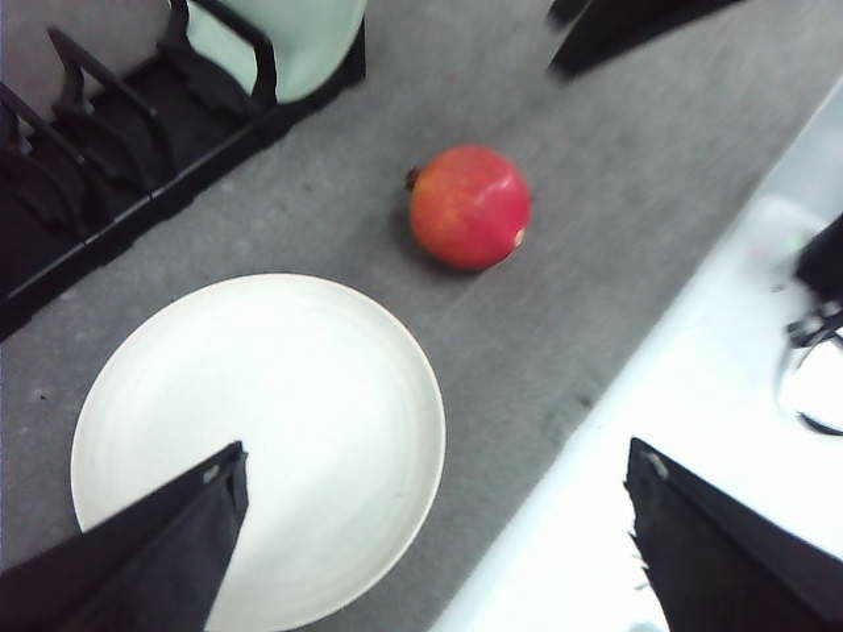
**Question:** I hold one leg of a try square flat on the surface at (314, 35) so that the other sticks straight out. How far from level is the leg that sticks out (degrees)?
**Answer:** 33

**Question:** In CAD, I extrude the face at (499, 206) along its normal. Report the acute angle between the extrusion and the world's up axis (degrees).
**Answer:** 32

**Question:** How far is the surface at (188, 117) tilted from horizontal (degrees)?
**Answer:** 3

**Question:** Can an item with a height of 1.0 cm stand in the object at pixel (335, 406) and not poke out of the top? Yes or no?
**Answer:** Yes

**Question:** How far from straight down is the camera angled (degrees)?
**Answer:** 26

